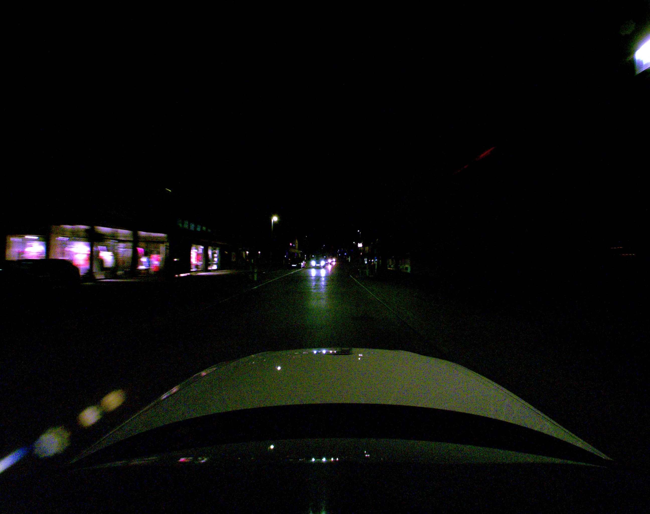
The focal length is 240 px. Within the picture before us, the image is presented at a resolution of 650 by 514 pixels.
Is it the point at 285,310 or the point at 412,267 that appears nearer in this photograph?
the point at 285,310

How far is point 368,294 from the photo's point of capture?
1032 cm

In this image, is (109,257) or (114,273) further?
(109,257)

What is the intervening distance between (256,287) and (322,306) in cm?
622

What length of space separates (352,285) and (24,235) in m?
19.5

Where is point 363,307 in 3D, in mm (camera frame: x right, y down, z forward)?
(1061, 1579, 7560)

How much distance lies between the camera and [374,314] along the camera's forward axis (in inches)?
263

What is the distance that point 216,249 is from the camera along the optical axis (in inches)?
957

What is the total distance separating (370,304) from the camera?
8.13 metres

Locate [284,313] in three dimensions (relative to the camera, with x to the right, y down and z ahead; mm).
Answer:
(-1254, 1596, 6762)

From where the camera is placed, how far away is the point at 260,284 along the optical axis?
13.6 meters

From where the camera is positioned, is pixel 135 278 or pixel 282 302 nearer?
pixel 282 302

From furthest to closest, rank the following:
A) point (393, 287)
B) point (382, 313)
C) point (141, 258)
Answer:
point (141, 258) → point (393, 287) → point (382, 313)

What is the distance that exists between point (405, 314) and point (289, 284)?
906 centimetres

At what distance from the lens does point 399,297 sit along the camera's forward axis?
8995 mm

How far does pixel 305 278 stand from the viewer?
60.5 feet

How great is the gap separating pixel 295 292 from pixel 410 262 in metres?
13.6

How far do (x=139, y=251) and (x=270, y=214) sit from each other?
92.6 ft

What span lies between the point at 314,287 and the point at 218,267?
16034 mm

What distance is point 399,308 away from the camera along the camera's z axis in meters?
7.18

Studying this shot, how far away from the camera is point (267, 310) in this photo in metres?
7.22

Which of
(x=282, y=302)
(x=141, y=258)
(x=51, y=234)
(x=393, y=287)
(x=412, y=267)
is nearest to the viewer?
(x=282, y=302)

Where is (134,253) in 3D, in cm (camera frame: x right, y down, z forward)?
(-1360, -17, 1695)
